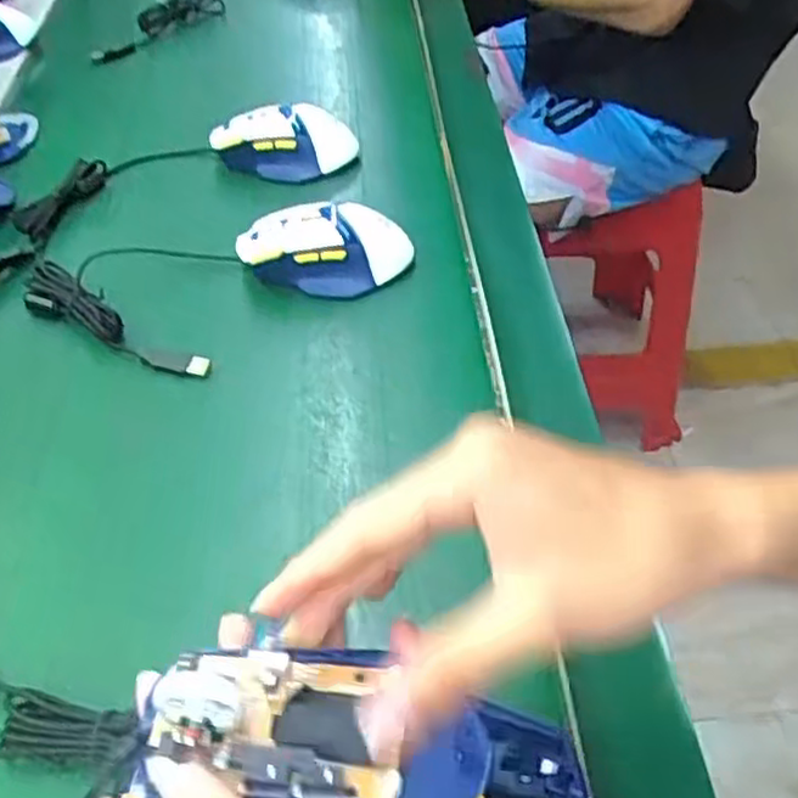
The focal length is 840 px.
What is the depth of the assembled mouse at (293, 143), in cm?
68.9
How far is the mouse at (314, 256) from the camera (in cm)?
58.8
